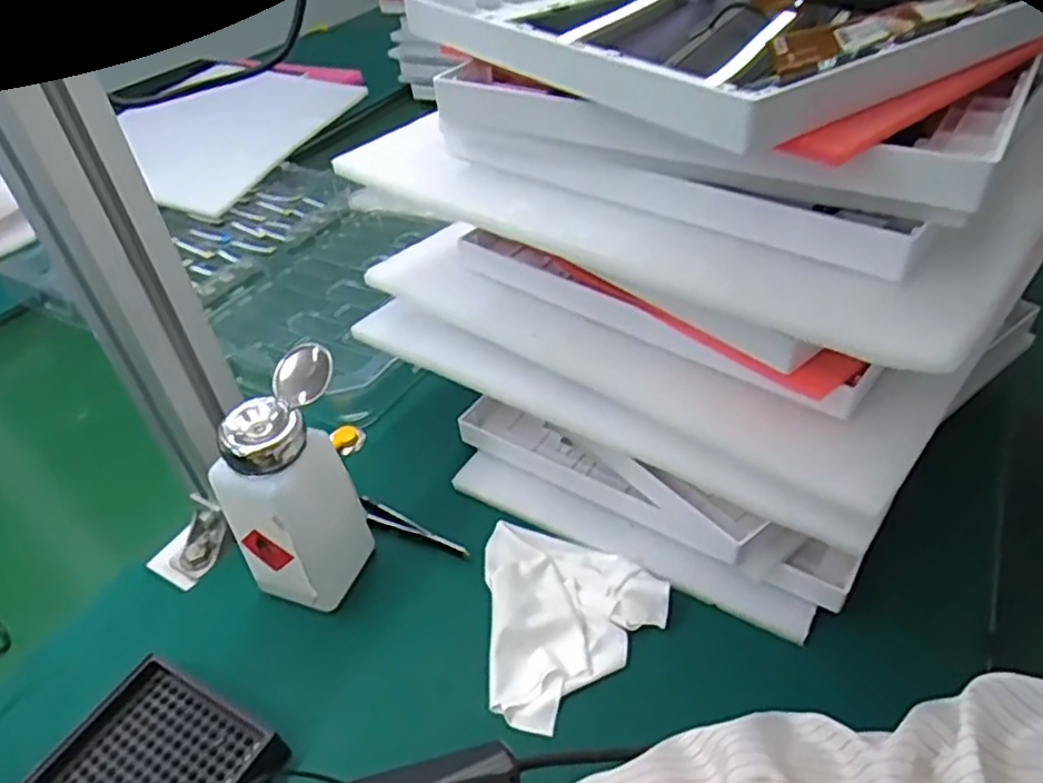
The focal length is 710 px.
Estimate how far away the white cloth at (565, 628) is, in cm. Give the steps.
Edges: (546, 535), (546, 737)
True span ≈ 11.0 cm
Apparent span = 737 − 535 = 202 px
Distance from the camera = focal length × true span / apparent span = 710 × 11.0 / 202 = 38.7 cm
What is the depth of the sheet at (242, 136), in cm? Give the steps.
Edges: (134, 158), (367, 93)
True span ≈ 30.5 cm
Apparent span = √((367 − 134)² + (158 − 93)²) = 242 px
Distance from the camera = focal length × true span / apparent span = 710 × 30.5 / 242 = 89.5 cm
